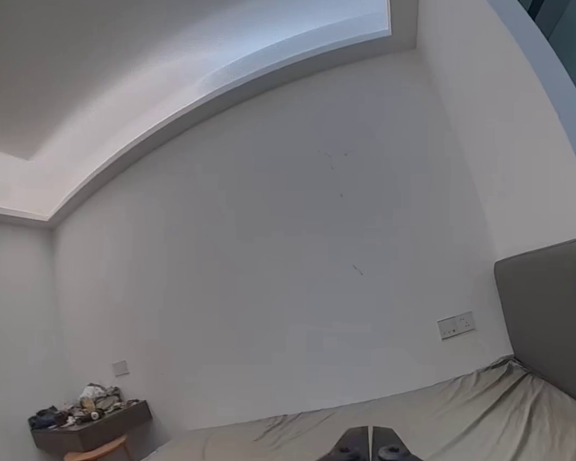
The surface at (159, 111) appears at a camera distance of 2.04 m.
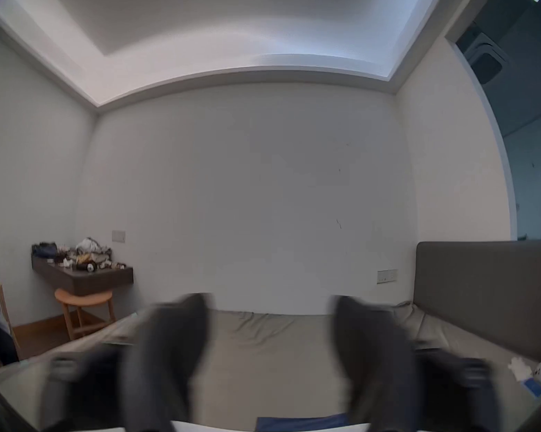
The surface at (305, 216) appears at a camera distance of 1.33 m.
